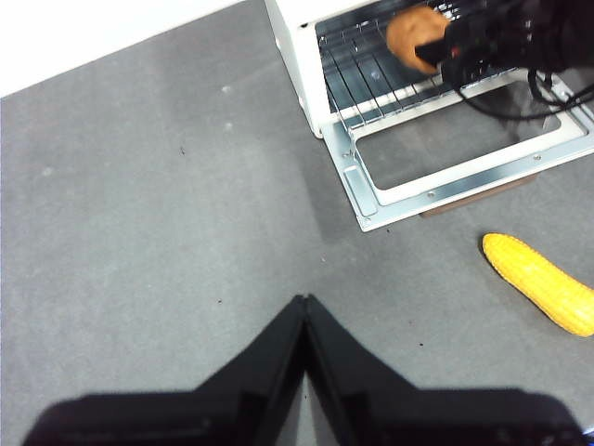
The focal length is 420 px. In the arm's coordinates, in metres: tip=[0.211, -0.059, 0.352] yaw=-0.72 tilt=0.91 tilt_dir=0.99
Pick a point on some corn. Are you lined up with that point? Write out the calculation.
Corn: pixel (566, 299)
Going straight down, the gripper lands at: (370, 433)
Offset right in the image ≈ 0.193 m
Offset up in the image ≈ 0.105 m
Image right, in the arm's axes = (cos(yaw), sin(yaw)) = (cos(-0.72), sin(-0.72)) = (0.752, -0.659)
Image up, in the arm's axes = (-sin(yaw), cos(yaw)) = (0.659, 0.752)
Move = offset right × image right + offset up × image up = 0.193 × (0.752, -0.659) + 0.105 × (0.659, 0.752) = (0.214, -0.048) m
Goal = tip + move = (0.211, -0.059) + (0.214, -0.048) = (0.425, -0.107) m
Length of the move = √(0.214² + (-0.048)²) = 0.219 m
Lined up (within 0.02 m)? 0.219 ≥ 0.02, so no
